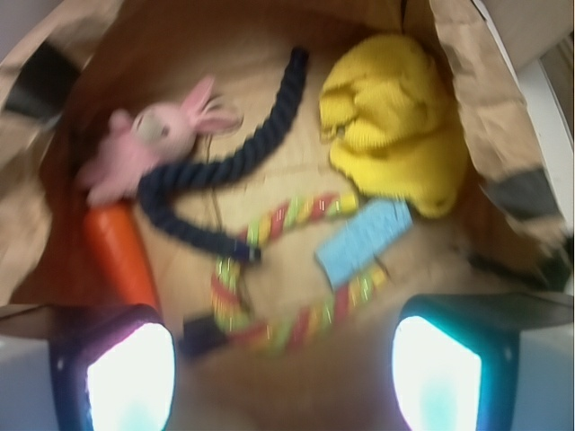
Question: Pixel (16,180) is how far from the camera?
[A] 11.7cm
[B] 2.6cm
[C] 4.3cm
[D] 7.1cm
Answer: A

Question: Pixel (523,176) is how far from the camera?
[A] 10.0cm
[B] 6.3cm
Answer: A

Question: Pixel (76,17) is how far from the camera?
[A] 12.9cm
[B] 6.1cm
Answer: A

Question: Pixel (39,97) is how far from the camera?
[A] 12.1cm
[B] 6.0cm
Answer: A

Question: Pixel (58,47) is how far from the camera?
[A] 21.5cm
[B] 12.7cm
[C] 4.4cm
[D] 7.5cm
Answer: B

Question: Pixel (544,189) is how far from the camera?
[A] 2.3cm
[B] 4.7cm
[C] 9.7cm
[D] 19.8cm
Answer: C

